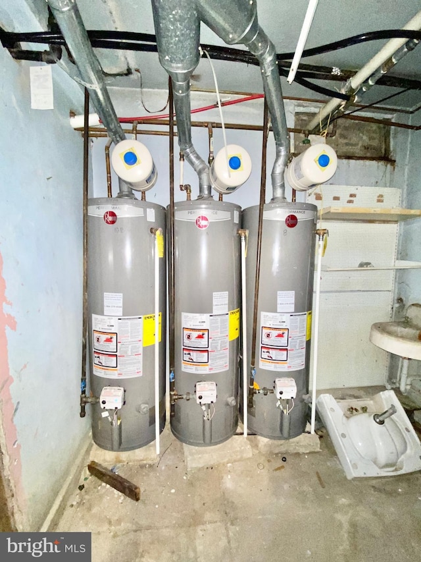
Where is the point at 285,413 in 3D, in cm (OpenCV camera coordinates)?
(46, 81, 151)

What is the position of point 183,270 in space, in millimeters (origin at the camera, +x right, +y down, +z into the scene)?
(-156, -61, 1440)

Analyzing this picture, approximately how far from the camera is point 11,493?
915mm

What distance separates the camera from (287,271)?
4.81ft

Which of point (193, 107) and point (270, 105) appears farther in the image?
point (193, 107)

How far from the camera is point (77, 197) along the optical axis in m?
1.47

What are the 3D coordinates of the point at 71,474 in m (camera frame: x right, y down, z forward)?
(-0.73, 1.01, 1.29)

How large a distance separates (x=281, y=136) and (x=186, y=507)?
206 cm

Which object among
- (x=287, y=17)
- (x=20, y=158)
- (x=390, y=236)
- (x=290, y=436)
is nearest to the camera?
(x=20, y=158)

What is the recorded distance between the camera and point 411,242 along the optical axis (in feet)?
6.64

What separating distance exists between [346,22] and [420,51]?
0.50m

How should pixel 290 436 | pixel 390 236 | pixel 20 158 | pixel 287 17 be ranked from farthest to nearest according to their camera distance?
pixel 390 236, pixel 290 436, pixel 287 17, pixel 20 158

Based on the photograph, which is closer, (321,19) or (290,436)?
(321,19)

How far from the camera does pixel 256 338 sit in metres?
1.52

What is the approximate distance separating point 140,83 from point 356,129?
66.9 inches

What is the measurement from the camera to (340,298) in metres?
2.07

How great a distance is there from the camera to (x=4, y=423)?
882 mm

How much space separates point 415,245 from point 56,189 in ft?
8.39

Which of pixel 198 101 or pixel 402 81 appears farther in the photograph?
pixel 198 101

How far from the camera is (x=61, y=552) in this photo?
1.04 meters

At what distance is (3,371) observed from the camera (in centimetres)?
88

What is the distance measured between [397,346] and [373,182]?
52.8 inches

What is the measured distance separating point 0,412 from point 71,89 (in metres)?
1.63
